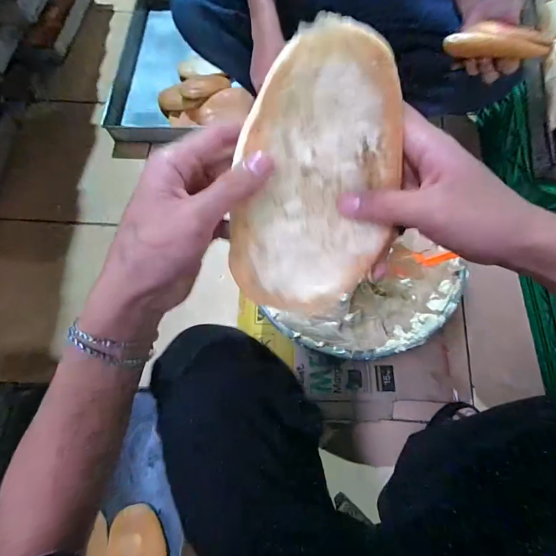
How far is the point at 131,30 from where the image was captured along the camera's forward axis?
1093 mm

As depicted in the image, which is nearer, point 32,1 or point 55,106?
point 32,1

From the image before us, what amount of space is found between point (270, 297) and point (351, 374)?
1.719ft

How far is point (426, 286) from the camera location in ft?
1.97

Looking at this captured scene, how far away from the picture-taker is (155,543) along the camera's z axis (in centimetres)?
62.9

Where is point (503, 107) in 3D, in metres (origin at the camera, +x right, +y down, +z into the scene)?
(0.566, -0.425, 0.843)

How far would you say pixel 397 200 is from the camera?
0.705 feet

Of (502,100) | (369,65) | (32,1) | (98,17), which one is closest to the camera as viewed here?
(369,65)

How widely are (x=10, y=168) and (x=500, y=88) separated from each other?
4.400 ft

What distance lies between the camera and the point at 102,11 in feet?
3.89

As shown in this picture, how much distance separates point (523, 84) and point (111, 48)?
118.5 cm

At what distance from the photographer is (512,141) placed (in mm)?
785

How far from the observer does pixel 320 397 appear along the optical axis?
0.69 m

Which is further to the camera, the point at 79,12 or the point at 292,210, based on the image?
the point at 79,12

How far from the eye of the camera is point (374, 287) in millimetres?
572

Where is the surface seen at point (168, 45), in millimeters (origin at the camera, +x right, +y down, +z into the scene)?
(-363, -776, 1138)

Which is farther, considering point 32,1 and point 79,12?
point 79,12

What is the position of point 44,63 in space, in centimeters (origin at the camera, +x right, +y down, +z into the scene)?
(-69.7, -63.9, 101.8)

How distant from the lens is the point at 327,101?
213 mm

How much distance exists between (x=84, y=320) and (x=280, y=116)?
0.584 feet

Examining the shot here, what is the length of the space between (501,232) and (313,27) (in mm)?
164

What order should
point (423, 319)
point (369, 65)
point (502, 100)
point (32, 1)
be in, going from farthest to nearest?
point (32, 1), point (502, 100), point (423, 319), point (369, 65)

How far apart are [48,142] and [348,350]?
1.15m
